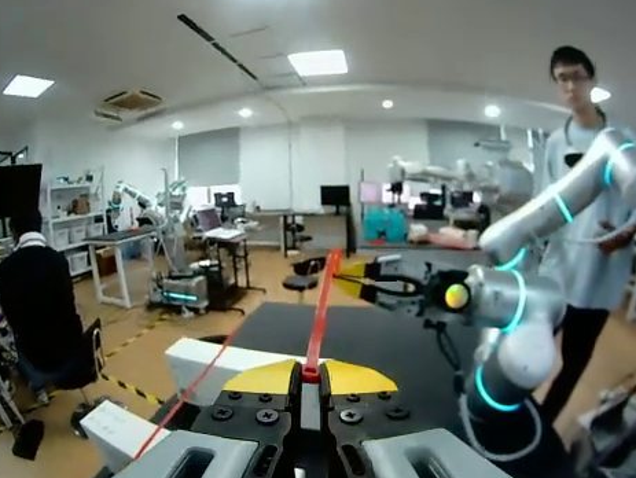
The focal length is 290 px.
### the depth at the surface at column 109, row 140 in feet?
Approx. 13.3 feet.

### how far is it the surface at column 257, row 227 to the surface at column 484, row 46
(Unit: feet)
Approx. 10.1 feet.

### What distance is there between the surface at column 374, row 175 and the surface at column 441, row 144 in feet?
Approx. 4.7 feet.

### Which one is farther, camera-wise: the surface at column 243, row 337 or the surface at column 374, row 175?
The surface at column 374, row 175.

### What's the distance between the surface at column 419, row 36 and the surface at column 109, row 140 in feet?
Approx. 16.8 feet.

